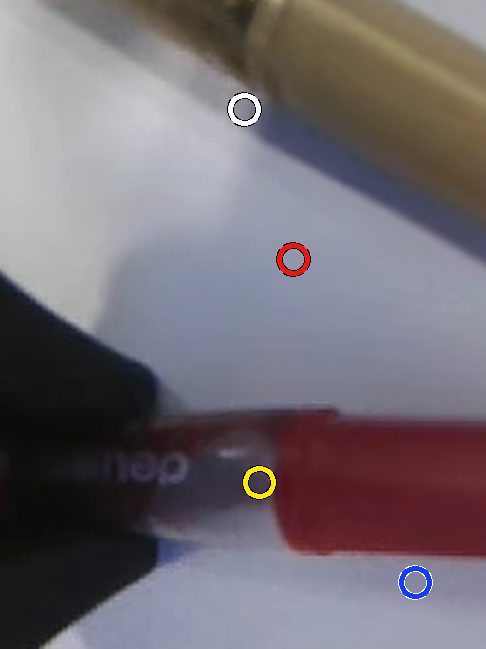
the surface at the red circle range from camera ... 4.4 in
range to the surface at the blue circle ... 4.0 in
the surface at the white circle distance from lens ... 4.6 in
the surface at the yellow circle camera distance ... 3.8 in
